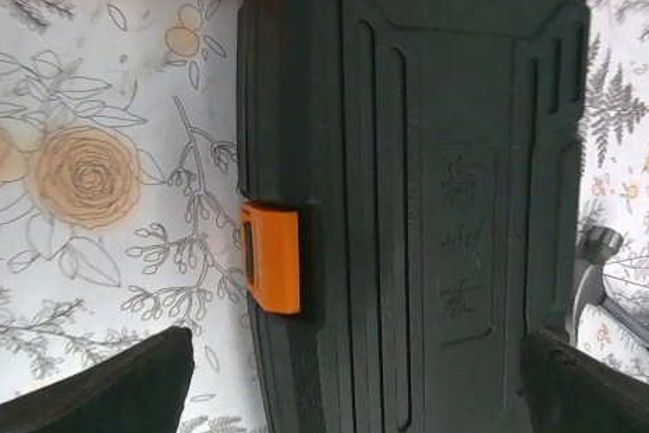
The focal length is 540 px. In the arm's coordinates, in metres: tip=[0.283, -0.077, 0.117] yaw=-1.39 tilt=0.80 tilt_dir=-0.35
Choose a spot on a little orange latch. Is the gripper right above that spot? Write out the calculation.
Little orange latch: pixel (269, 238)
Spot straight below the gripper: (293, 299)
Error right in the picture ≈ -0.005 m
Error up in the picture ≈ 0.020 m
Picture right, in the arm's axes = (cos(yaw), sin(yaw)) = (cos(-1.39), sin(-1.39)) = (0.180, -0.984)
Picture up, in the arm's axes = (-sin(yaw), cos(yaw)) = (0.984, 0.180)
Move = error right × picture right + error up × picture up = -0.005 × (0.180, -0.984) + 0.020 × (0.984, 0.180) = (0.019, 0.009) m
New position = tip + move = (0.283, -0.077) + (0.019, 0.009) = (0.302, -0.068) m
Distance to move = √(0.019² + 0.009²) = 0.021 m
Lined up (within 0.02 m)? 0.021 ≥ 0.02, so no
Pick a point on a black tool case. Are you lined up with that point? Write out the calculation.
Black tool case: pixel (414, 57)
Spot straight below the gripper: (293, 299)
Error right in the picture ≈ 0.042 m
Error up in the picture ≈ 0.082 m
Picture right, in the arm's axes = (cos(yaw), sin(yaw)) = (cos(-1.39), sin(-1.39)) = (0.180, -0.984)
Picture up, in the arm's axes = (-sin(yaw), cos(yaw)) = (0.984, 0.180)
Move = error right × picture right + error up × picture up = 0.042 × (0.180, -0.984) + 0.082 × (0.984, 0.180) = (0.088, -0.027) m
New position = tip + move = (0.283, -0.077) + (0.088, -0.027) = (0.371, -0.104) m
Distance to move = √(0.088² + (-0.027)²) = 0.092 m
Lined up (within 0.02 m)? 0.092 ≥ 0.02, so no
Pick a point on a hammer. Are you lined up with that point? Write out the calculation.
Hammer: pixel (600, 242)
Spot straight below the gripper: (293, 299)
Error right in the picture ≈ 0.211 m
Error up in the picture ≈ -0.001 m
Picture right, in the arm's axes = (cos(yaw), sin(yaw)) = (cos(-1.39), sin(-1.39)) = (0.180, -0.984)
Picture up, in the arm's axes = (-sin(yaw), cos(yaw)) = (0.984, 0.180)
Move = error right × picture right + error up × picture up = 0.211 × (0.180, -0.984) + (-0.001) × (0.984, 0.180) = (0.037, -0.208) m
New position = tip + move = (0.283, -0.077) + (0.037, -0.208) = (0.320, -0.285) m
Distance to move = √(0.037² + (-0.208)²) = 0.211 m
Lined up (within 0.02 m)? 0.211 ≥ 0.02, so no
